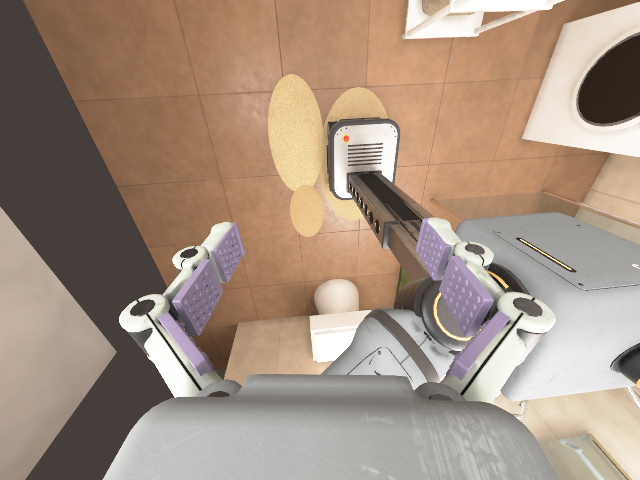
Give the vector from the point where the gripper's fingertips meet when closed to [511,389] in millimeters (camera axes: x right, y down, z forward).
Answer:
(249, 201, 168)

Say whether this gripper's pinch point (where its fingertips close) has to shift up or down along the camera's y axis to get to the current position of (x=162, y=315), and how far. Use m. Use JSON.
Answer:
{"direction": "down", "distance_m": 0.029}

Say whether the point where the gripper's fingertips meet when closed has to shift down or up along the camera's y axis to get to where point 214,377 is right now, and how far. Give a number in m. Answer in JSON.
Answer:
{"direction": "down", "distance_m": 0.044}

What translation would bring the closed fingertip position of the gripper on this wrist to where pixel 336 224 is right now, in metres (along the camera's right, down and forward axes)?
(0.129, -0.123, 1.746)

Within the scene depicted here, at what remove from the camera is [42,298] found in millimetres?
1783

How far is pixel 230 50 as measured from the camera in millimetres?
1279

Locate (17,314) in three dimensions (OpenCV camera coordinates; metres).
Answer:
(-2.119, 0.522, 1.624)

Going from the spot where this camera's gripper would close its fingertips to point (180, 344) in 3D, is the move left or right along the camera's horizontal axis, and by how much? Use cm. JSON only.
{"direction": "left", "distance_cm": 4.8}

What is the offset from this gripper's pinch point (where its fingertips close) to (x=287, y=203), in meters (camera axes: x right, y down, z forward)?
(-0.251, -0.274, 1.617)

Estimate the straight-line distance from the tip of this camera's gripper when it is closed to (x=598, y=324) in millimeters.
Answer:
337

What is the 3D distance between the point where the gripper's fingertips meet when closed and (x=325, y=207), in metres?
1.681

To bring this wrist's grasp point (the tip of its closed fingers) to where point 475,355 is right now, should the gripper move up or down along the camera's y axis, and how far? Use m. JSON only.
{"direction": "down", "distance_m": 0.035}

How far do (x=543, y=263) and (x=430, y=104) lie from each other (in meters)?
1.558

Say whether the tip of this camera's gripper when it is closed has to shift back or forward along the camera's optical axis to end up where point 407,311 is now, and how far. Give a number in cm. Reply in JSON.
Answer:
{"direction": "forward", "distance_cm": 14.9}

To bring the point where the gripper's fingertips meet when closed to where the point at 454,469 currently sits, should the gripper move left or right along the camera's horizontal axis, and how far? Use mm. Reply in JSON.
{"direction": "right", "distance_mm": 16}

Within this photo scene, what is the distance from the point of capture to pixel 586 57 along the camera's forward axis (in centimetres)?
126.3

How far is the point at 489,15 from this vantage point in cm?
130.4

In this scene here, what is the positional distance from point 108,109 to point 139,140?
202 millimetres

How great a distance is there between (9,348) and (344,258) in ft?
7.993

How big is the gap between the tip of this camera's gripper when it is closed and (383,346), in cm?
19.4
